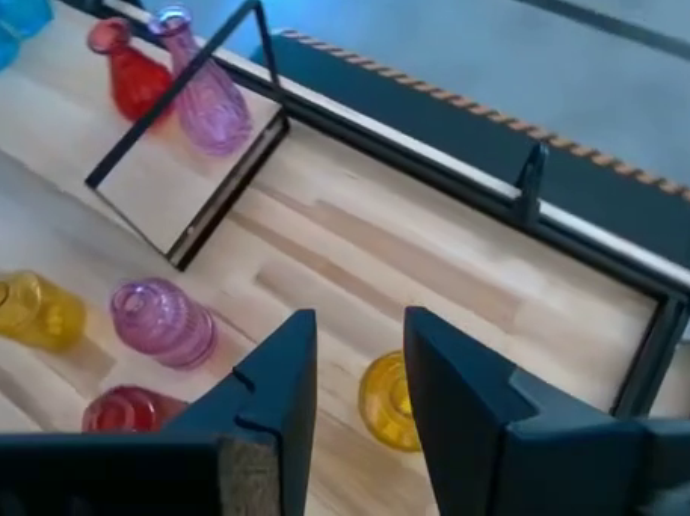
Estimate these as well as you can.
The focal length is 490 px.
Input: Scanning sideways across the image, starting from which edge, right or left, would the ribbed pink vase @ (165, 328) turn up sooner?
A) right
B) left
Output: B
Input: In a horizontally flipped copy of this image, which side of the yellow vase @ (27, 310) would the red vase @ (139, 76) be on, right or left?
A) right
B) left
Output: B
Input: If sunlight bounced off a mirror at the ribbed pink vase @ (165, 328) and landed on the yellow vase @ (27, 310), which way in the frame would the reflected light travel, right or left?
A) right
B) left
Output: B
